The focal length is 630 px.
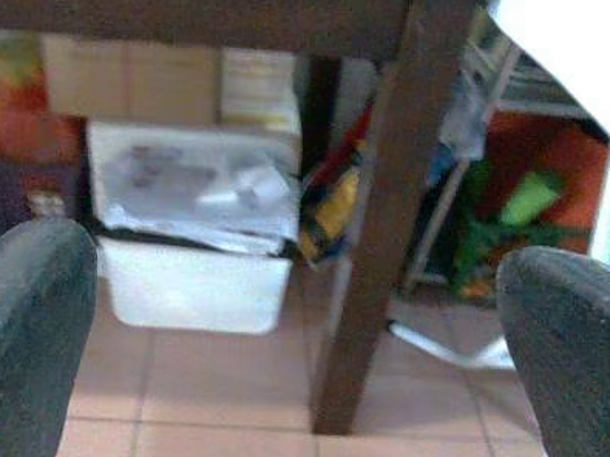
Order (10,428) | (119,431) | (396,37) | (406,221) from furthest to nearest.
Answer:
1. (119,431)
2. (406,221)
3. (396,37)
4. (10,428)

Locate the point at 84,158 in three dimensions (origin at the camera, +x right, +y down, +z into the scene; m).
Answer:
(-0.432, -0.138, 1.198)

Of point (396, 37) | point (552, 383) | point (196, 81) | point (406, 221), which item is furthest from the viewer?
point (196, 81)

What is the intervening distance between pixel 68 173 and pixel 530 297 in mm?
1186

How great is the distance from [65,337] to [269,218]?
0.916 metres

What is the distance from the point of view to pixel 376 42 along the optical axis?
2.022 feet

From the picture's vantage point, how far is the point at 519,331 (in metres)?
0.099

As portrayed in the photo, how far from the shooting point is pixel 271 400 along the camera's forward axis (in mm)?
1032

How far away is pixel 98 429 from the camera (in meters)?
0.944

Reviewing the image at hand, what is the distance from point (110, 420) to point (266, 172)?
46.9 centimetres

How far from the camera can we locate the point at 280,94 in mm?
1163

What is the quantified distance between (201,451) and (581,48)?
2.484ft

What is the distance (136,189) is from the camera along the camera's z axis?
3.294 ft

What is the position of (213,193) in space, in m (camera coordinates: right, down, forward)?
(-0.150, -0.057, 1.021)

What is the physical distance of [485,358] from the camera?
0.948m

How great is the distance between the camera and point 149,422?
96.8 cm

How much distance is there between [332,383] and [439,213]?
1.324ft

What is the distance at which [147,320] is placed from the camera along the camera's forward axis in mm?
1112

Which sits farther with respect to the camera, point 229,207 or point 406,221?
point 229,207

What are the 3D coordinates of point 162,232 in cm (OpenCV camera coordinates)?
(-22.1, 0.5, 96.5)

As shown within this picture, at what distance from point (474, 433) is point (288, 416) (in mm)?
302

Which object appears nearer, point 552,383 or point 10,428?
point 10,428
